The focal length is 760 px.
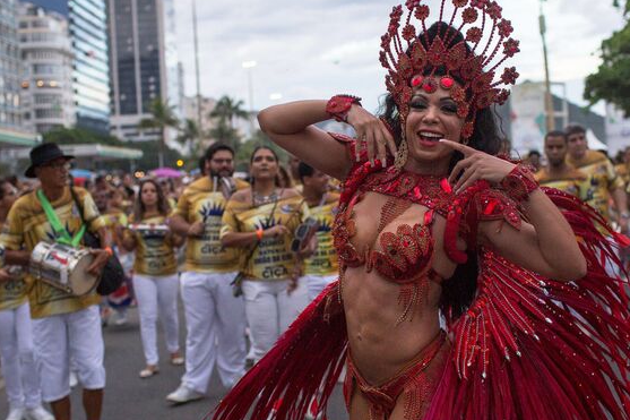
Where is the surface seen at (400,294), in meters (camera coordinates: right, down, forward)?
(0.30, 0.29, 2.62)

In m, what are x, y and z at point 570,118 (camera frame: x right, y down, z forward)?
(15.47, -5.55, 45.44)

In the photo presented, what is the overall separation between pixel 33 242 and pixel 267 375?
2879mm

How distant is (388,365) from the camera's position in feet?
8.69

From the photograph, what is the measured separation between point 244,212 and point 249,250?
32 centimetres

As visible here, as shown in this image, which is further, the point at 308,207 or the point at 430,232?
the point at 308,207

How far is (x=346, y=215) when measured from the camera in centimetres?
279

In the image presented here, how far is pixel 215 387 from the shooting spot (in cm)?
707

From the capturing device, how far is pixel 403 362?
263 centimetres

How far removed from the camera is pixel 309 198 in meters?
6.69

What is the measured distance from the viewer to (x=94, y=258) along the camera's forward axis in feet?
17.5

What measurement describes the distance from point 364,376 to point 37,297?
127 inches

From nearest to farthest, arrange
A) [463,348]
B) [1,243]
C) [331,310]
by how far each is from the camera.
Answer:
[463,348], [331,310], [1,243]

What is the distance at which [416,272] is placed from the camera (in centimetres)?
258

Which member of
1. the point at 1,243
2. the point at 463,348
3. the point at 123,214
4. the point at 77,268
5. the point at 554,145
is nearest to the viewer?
the point at 463,348

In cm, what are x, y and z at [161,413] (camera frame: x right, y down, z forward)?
(-125, 167, 632)

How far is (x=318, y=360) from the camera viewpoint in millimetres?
3230

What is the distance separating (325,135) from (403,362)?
3.05 feet

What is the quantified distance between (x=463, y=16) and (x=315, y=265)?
424 centimetres

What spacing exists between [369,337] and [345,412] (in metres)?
3.49

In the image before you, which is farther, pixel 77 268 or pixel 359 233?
pixel 77 268

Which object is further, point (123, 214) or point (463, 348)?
point (123, 214)

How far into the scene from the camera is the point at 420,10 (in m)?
2.77
